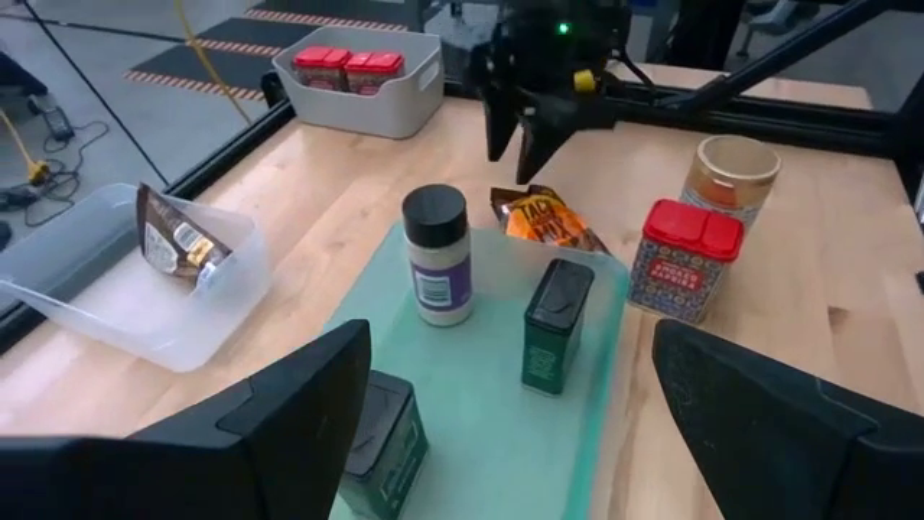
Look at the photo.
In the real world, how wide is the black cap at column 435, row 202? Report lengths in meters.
roughly 0.041 m
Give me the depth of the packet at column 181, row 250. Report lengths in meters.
Maybe 0.404 m.
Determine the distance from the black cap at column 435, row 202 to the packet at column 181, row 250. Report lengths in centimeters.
24.4 cm or so.
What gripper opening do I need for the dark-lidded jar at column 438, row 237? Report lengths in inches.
It's about 1.7 in across.
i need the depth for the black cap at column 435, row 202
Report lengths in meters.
Approximately 0.319 m.
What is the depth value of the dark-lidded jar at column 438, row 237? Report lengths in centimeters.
Close to 31.4 cm.
